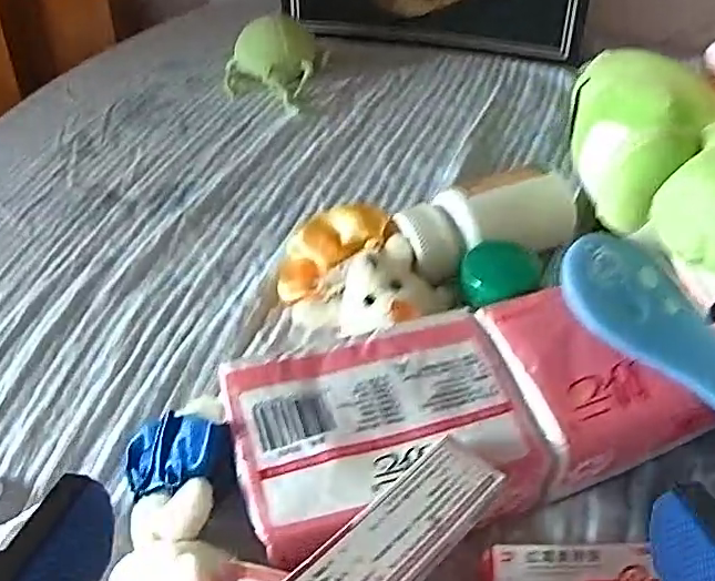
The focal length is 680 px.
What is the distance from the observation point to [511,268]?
33.4 cm

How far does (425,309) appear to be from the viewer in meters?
0.325

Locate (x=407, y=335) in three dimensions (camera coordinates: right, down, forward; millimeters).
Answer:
(22, 20, 296)

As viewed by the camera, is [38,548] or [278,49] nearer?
[38,548]

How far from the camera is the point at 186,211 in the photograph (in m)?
0.431

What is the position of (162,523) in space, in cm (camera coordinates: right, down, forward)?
(-7.5, 8.9, 24.1)

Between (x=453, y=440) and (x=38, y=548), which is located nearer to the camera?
(x=38, y=548)

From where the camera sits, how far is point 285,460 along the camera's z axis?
0.825 ft

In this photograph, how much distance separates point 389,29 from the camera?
1.919 ft

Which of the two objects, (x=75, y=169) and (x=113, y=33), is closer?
(x=75, y=169)

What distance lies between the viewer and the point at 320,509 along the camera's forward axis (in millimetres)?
239

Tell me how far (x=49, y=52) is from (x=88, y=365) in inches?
19.65

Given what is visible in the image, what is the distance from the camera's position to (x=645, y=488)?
0.287m

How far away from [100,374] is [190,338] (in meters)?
0.053

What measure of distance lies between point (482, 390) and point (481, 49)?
0.407 m

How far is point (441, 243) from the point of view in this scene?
1.158 ft

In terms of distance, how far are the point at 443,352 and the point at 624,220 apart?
10.8cm

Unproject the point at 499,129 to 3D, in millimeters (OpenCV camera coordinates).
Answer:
(108, -123, 501)

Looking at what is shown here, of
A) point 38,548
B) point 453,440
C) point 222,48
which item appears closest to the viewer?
point 38,548

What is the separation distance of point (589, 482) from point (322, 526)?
0.411ft

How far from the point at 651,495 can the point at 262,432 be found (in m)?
0.179

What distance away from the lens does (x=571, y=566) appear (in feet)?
0.816

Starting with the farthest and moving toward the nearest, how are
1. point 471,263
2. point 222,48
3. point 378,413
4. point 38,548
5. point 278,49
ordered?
point 222,48
point 278,49
point 471,263
point 378,413
point 38,548
